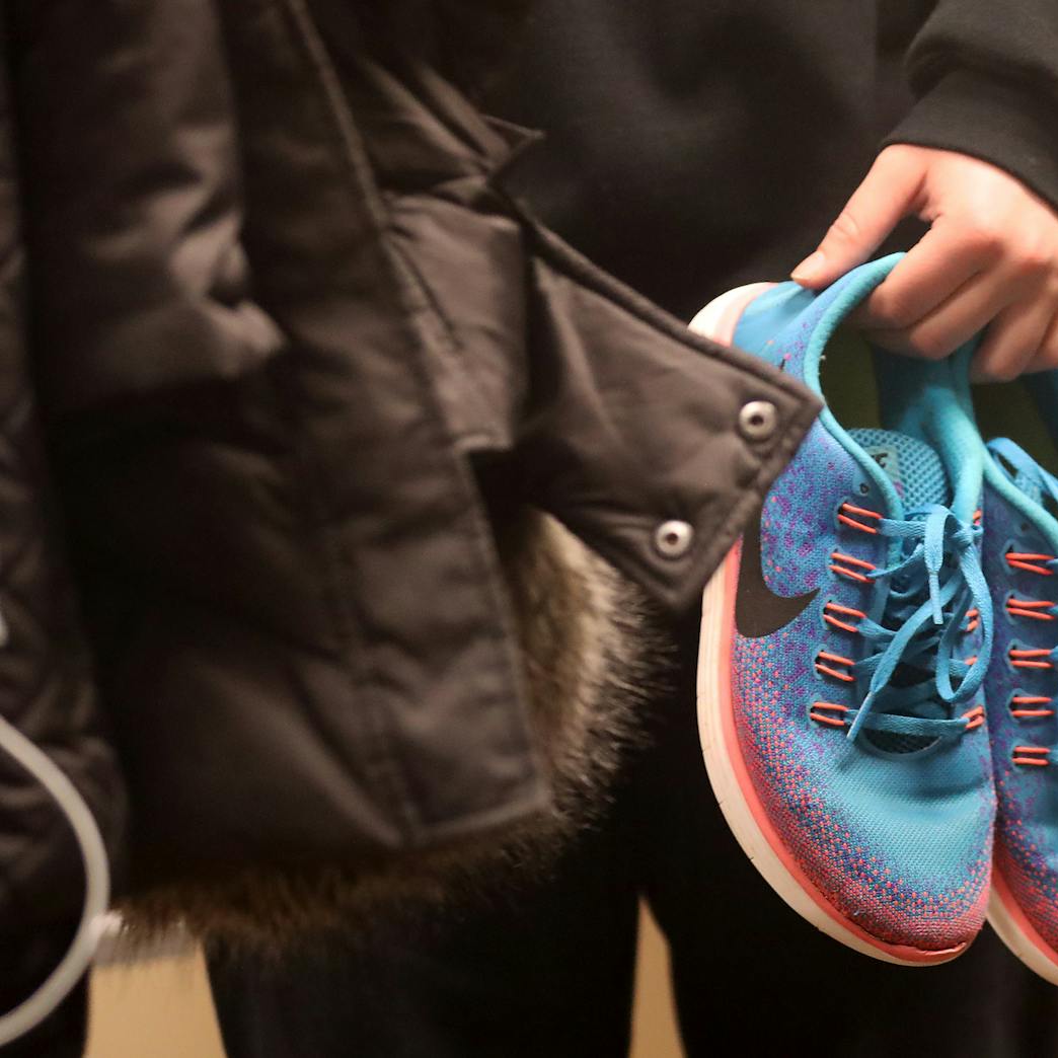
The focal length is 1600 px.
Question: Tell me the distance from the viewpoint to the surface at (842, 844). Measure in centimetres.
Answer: 55.9 cm

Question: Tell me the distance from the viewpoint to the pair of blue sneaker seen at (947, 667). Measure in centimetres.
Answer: 58.5 cm

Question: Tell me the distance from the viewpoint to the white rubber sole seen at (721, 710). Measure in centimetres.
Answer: 57.6 cm

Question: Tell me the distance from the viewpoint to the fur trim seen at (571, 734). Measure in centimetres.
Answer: 53.9 cm

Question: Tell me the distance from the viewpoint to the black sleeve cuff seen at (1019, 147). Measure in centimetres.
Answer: 56.2 cm

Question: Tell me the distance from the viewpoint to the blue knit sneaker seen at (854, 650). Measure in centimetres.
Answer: 58.7 cm

